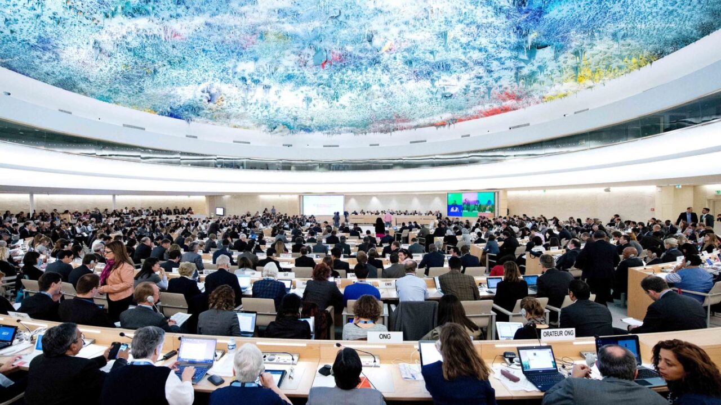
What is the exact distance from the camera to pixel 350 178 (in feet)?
84.2

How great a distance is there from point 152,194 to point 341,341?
23122 mm

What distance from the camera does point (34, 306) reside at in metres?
4.35

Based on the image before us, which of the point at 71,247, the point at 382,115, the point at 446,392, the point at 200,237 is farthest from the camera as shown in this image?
the point at 382,115

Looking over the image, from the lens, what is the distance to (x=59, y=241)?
8109 millimetres

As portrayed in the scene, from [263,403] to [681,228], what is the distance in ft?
47.3

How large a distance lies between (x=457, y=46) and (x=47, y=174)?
16944 mm

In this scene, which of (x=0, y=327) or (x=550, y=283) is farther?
(x=550, y=283)

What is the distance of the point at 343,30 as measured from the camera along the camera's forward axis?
10477 millimetres

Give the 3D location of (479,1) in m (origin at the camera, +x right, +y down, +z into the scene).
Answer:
(3.01, -5.08, 9.02)

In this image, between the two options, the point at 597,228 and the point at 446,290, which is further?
the point at 597,228

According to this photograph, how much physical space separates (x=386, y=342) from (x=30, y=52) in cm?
1395

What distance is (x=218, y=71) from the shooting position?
1323cm

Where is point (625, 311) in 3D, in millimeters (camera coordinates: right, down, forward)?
(5218, 2146, 7039)

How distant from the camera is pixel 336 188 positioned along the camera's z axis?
26.4 metres

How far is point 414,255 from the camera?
9.14 metres

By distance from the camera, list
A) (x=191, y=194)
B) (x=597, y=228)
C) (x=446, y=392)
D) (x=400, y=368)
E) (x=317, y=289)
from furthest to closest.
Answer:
(x=191, y=194)
(x=597, y=228)
(x=317, y=289)
(x=400, y=368)
(x=446, y=392)

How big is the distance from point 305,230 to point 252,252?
23.8 ft

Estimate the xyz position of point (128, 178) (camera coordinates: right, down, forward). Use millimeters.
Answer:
(-11660, -1233, 17984)

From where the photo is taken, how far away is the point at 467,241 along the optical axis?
1181 centimetres

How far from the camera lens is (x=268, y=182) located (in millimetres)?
24859

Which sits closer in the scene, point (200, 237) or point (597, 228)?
point (597, 228)

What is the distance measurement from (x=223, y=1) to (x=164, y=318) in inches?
325
